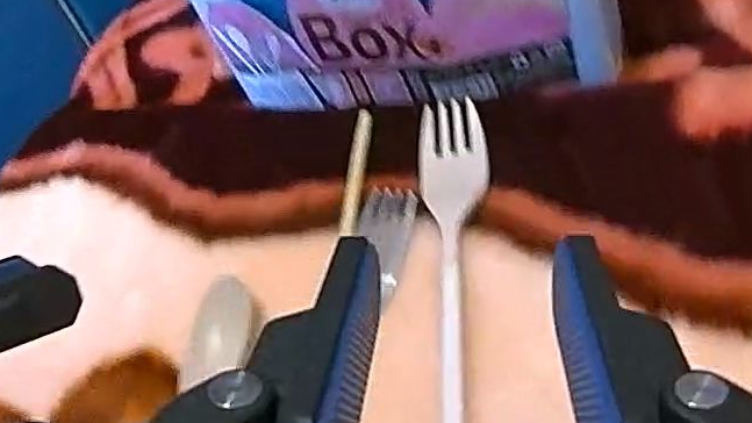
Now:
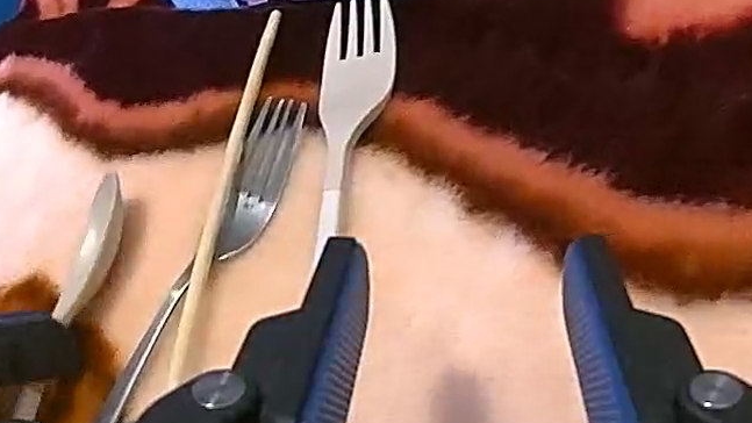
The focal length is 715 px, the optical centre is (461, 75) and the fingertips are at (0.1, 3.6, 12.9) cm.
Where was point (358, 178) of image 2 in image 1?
[469, 257]
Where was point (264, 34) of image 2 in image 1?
[357, 132]
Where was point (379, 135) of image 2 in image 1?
[482, 220]
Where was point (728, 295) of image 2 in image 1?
out of view
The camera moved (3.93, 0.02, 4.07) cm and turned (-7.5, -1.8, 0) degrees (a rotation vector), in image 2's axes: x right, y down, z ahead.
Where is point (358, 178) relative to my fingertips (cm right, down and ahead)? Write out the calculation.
Match in image 1: (469, 257)
Lens distortion: small
Corrected for the turn = (469, 257) rotated by (7.5, 1.8, 0) degrees = (491, 160)
Disparity in x = 491 - 358 = 133 px
Pixels from centre = 491 - 461 = 30 px
Depth = (focal length × move right - pixels from centre × move ahead) / disparity = (715 × 3.93 - 30 × 4.07) / 133 = (2809.95 - 122.1) / 133 = 2687.85 / 133 = 20.2 cm
Right of the camera = (x - centre x) × depth / focal length = (358 - 461) × 20.2 / 715 = -2.9 cm
Down from the camera = (y - centre y) × depth / focal length = (178 - 75) × 20.2 / 715 = 2.9 cm
From the fingertips = (right, down, depth) - fingertips = (-2.9, 2.9, 20.2) - (0.1, 3.6, 12.9) = (-3.0, -0.7, 7.3) cm
Would closing now pinch that exact spot? no
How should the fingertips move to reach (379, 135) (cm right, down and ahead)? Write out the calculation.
Match in image 1: (482, 220)
Lens distortion: small
Corrected for the turn = (482, 220) rotated by (7.5, 1.8, 0) degrees = (504, 125)
Disparity in x = 504 - 379 = 125 px
Pixels from centre = 504 - 461 = 43 px
Depth = (focal length × move right - pixels from centre × move ahead) / disparity = (715 × 3.93 - 43 × 4.07) / 125 = (2809.95 - 175.01) / 125 = 2634.94 / 125 = 21.1 cm
Right of the camera = (x - centre x) × depth / focal length = (379 - 461) × 21.1 / 715 = -2.4 cm
Down from the camera = (y - centre y) × depth / focal length = (135 - 75) × 21.1 / 715 = 1.8 cm
From the fingertips = (right, down, depth) - fingertips = (-2.4, 1.8, 21.1) - (0.1, 3.6, 12.9) = (-2.5, -1.8, 8.2) cm
Would closing now pinch that exact spot? no
